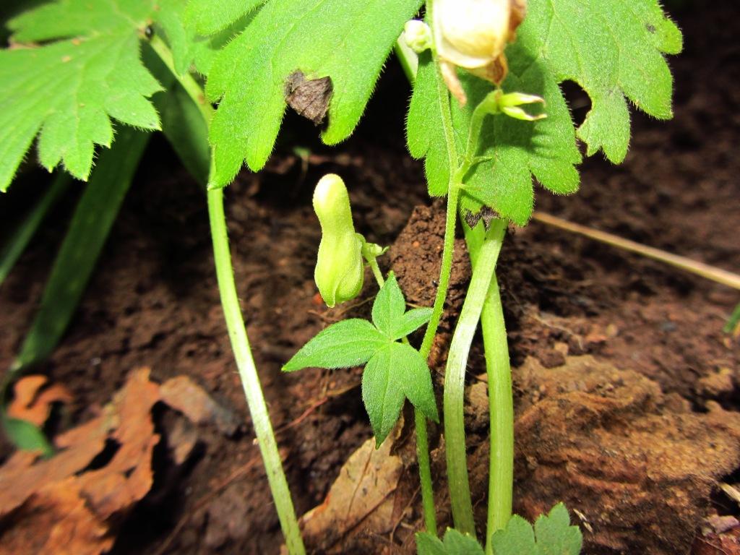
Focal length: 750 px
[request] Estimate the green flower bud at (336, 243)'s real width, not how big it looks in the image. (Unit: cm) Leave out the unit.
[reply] 0.6
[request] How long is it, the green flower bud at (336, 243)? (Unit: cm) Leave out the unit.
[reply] 1.9
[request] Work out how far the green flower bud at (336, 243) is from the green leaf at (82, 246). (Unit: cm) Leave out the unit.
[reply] 6.9
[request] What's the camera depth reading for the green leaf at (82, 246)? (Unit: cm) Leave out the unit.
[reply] 15.3
